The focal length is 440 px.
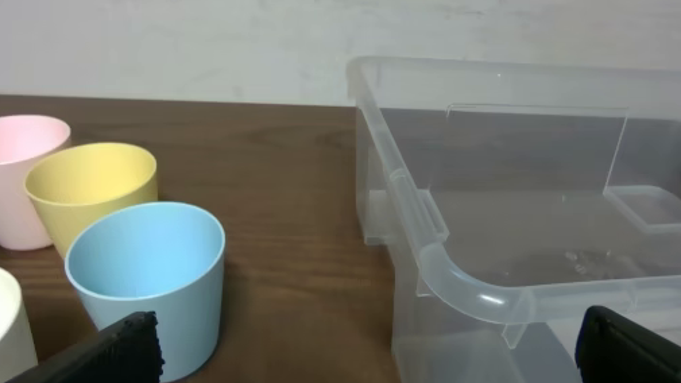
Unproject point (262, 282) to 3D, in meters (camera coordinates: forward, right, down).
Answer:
(0.333, -0.058, 0.068)

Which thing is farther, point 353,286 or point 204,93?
point 204,93

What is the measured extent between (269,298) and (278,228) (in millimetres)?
80

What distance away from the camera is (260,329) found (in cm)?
29.7

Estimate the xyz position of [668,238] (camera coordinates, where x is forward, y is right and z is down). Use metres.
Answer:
(0.400, 0.311, 0.044)

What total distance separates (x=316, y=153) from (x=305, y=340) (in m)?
0.251

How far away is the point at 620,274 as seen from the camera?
35.4 centimetres

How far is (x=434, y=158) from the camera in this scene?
426 mm

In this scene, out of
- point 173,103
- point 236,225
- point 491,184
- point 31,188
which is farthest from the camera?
point 173,103

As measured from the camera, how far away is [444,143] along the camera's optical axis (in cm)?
42.0

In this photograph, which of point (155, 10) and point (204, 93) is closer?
point (155, 10)

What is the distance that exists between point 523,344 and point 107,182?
0.294 m

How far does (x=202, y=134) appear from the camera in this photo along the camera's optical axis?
1.709 feet

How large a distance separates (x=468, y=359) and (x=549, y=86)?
321 mm

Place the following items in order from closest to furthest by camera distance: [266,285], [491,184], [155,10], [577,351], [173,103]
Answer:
1. [577,351]
2. [266,285]
3. [491,184]
4. [155,10]
5. [173,103]

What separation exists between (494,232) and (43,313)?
13.99 inches

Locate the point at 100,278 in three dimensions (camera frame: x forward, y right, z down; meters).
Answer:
(0.249, -0.133, 0.048)

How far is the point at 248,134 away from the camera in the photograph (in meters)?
0.529

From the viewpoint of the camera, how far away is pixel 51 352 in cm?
27.7

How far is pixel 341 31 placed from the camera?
0.552 meters

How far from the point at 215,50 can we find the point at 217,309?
39.6 centimetres

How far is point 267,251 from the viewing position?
14.24 inches

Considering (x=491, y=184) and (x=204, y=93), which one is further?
(x=204, y=93)
